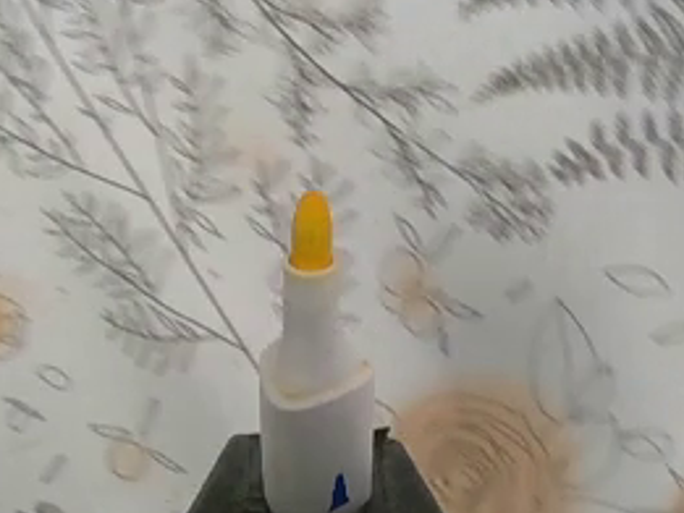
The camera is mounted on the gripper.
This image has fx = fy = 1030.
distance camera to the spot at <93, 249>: 23.4 centimeters.
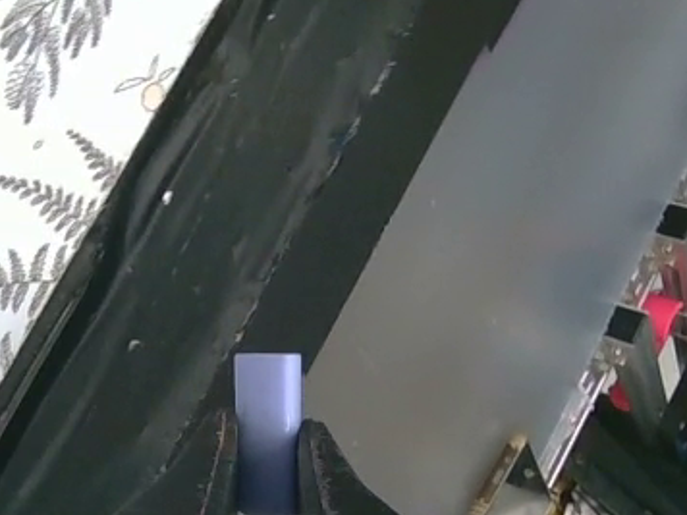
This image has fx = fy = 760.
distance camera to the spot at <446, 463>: 49.1 centimeters.
